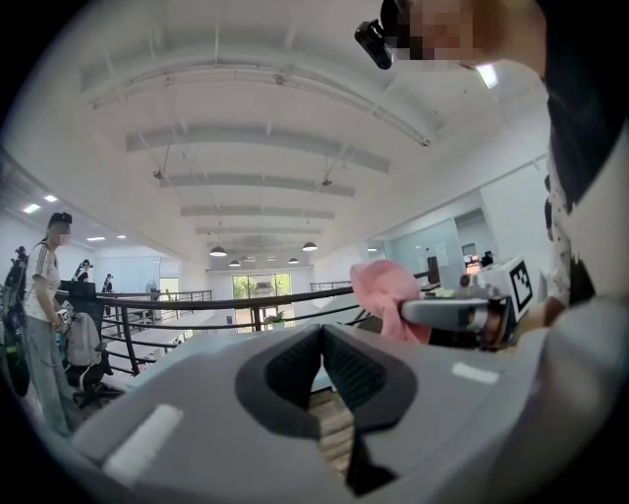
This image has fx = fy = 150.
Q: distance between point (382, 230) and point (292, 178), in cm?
296.1 cm

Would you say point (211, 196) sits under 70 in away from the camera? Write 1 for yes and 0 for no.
0

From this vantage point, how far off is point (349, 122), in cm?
212.7 cm

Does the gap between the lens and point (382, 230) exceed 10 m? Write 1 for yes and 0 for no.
0

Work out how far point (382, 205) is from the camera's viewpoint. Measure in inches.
159.6 in

